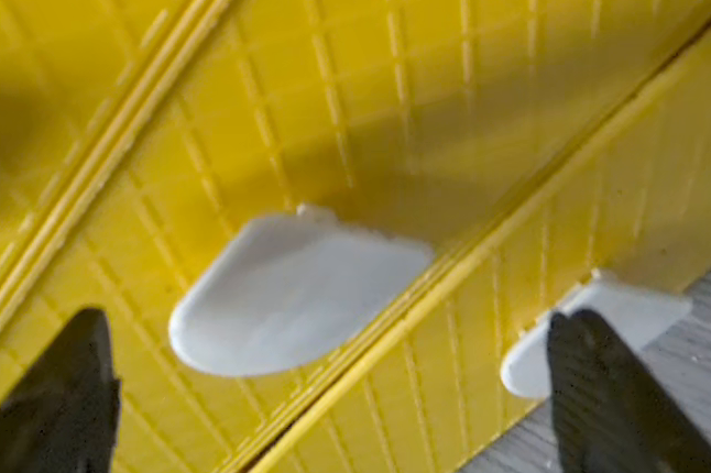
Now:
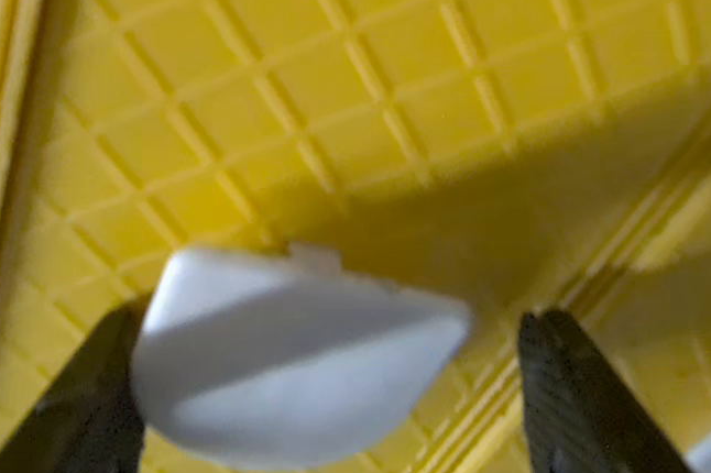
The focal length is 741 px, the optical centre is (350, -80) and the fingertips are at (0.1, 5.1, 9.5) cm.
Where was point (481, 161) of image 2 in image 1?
[448, 146]
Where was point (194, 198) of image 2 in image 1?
[245, 175]
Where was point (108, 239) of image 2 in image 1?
[166, 206]
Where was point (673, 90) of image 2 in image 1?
[576, 98]
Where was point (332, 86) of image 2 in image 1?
[375, 95]
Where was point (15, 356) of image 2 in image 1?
[44, 306]
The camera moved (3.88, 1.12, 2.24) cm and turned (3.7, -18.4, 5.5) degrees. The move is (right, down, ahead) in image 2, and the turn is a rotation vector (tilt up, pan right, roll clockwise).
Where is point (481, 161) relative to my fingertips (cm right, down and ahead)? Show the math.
Same point in image 1: (448, 146)
Lens distortion: small
With the camera's turn undone = (448, 146) rotated by (-3.7, 18.4, -5.5) degrees = (744, 203)
Shift in x = 744 - 481 = 263 px
Pixels from centre = 744 - 350 = 394 px
Depth = (focal length · move right - pixels from centre · move ahead) / shift = (741 · 3.88 - 394 · 2.24) / 263 = (2875.08 - 882.56) / 263 = 1992.52 / 263 = 7.6 cm
Right of the camera ≈ 1.3 cm
Down from the camera ≈ 2.3 cm
From the fingertips = (right, down, depth) - fingertips = (1.3, 2.3, 7.6) - (0.1, 5.1, 9.5) = (1.2, -2.8, -1.9) cm
If I closed now, would that point be between the fingertips? no
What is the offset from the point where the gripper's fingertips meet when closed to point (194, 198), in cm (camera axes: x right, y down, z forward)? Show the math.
Same point in image 1: (245, 175)
Lens distortion: small
With the camera's turn undone = (245, 175) rotated by (-3.7, 18.4, -5.5) degrees = (514, 231)
Shift in x = 514 - 194 = 320 px
Pixels from centre = 514 - 350 = 164 px
Depth = (focal length · move right - pixels from centre · move ahead) / shift = (741 · 3.88 - 164 · 2.24) / 320 = (2875.08 - 367.36) / 320 = 2507.72 / 320 = 7.8 cm
Right of the camera ≈ -1.7 cm
Down from the camera ≈ 2.7 cm
From the fingertips = (right, down, depth) - fingertips = (-1.7, 2.7, 7.8) - (0.1, 5.1, 9.5) = (-1.8, -2.4, -1.7) cm
If I closed now, would that point be between the fingertips? no
